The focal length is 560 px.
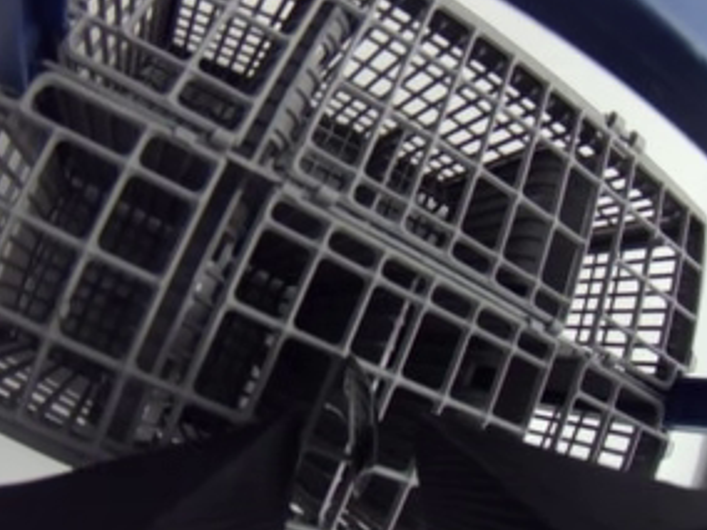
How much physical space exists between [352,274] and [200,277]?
0.114 ft

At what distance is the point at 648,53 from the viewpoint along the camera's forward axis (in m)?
0.038

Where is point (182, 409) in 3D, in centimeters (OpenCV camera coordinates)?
(-3.8, 3.2, 11.9)

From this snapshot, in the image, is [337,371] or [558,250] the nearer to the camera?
[337,371]

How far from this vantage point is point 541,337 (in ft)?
0.480

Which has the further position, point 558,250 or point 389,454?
point 558,250

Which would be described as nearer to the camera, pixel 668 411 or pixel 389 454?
pixel 389 454

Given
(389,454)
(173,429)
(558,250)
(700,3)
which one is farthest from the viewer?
(558,250)

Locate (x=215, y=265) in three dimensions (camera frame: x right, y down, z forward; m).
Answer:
(-0.030, 0.000, 0.122)

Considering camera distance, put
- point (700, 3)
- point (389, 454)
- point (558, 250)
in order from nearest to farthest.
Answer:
point (700, 3), point (389, 454), point (558, 250)

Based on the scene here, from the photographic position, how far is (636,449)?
0.551ft

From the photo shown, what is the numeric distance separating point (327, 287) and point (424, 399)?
0.037 metres

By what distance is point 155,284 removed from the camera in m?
0.110

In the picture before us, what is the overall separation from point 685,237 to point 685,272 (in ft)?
0.047

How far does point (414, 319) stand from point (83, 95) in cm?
9.1

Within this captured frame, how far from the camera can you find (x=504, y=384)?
14.6 cm

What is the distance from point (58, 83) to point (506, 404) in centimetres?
13.6

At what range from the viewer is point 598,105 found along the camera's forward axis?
337 mm

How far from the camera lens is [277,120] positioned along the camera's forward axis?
5.20 inches

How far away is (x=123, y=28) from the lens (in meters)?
0.111

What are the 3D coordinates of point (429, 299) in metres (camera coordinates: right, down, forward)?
(0.018, 0.008, 0.135)

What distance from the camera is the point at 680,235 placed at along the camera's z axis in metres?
0.181

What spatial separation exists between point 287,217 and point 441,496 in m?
0.069
